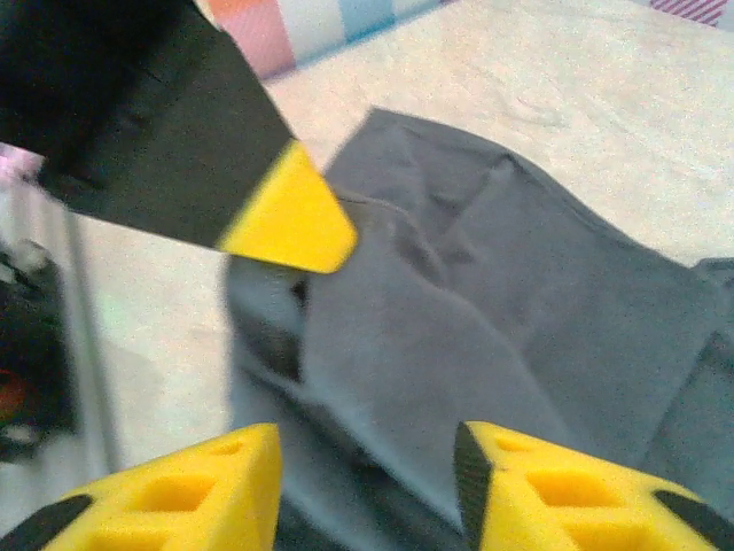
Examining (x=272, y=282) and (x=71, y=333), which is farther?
(x=71, y=333)

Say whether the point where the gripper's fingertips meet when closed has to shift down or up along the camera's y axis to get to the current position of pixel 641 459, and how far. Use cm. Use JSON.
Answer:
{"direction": "down", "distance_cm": 6.2}

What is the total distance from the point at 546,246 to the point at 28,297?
0.456 metres

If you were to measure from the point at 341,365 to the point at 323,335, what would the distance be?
0.010 metres

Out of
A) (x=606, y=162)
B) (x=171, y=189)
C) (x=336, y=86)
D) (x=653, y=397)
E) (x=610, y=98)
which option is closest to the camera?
(x=171, y=189)

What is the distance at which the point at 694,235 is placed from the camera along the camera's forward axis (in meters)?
0.333

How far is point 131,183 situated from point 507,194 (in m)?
0.318

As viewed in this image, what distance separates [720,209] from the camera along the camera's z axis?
34.2 centimetres

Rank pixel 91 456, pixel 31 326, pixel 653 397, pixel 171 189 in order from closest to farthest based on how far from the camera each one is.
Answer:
pixel 171 189, pixel 653 397, pixel 91 456, pixel 31 326

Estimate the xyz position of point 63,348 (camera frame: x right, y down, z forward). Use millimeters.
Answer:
(-248, 59, 372)

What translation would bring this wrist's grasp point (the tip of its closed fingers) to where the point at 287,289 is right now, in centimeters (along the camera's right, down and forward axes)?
(-2.4, -3.1, 4.5)

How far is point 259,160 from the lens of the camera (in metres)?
0.114

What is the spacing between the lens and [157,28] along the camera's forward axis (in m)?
0.114

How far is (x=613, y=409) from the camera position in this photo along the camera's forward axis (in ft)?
0.829

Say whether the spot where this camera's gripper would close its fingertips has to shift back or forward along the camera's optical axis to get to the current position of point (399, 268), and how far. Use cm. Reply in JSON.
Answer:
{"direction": "forward", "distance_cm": 4.8}

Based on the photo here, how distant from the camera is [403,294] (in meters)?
0.141

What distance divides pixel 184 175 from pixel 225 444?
0.068m

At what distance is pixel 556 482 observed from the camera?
0.071 meters

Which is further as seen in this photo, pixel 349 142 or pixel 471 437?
pixel 349 142

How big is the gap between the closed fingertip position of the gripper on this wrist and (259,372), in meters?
0.060

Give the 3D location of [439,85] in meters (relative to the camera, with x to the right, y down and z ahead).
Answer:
(0.090, -0.221, 0.519)

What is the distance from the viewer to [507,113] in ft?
1.520

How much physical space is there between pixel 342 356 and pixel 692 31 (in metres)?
0.594

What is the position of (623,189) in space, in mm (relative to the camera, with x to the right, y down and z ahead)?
(218, -72, 372)

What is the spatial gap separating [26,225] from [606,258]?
579 millimetres

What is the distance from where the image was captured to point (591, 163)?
1.304 feet

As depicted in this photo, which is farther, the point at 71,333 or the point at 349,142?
the point at 349,142
